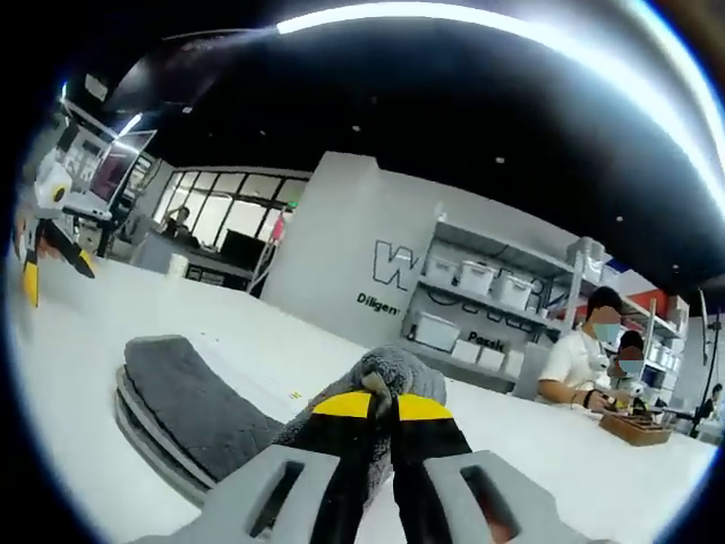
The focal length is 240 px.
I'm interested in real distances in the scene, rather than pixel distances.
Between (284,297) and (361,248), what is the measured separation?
1095 mm

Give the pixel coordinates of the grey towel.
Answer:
[198,414]

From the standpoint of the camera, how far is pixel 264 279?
2.792 metres

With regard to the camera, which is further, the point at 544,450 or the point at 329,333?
the point at 329,333

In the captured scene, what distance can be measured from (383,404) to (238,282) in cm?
301.5

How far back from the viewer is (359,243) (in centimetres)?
277.8

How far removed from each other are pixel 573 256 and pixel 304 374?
284.6 cm

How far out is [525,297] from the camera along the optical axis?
1.804 m

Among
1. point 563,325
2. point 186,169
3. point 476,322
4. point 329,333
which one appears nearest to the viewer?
point 329,333

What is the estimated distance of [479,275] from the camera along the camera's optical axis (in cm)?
187.6

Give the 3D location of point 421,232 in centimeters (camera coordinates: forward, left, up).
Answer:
(269.7, -53.0, 57.9)

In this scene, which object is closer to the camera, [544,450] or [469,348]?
[544,450]

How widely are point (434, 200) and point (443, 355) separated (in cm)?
182.8

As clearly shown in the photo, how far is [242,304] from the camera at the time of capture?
80.4cm

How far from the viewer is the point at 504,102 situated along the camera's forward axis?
1414 millimetres

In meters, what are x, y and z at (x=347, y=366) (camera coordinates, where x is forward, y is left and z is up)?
(0.601, 0.076, -0.220)

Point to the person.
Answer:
(582, 357)

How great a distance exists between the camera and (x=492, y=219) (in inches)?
102.09

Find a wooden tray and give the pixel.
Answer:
(641,427)

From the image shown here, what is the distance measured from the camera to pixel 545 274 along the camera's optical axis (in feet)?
7.296
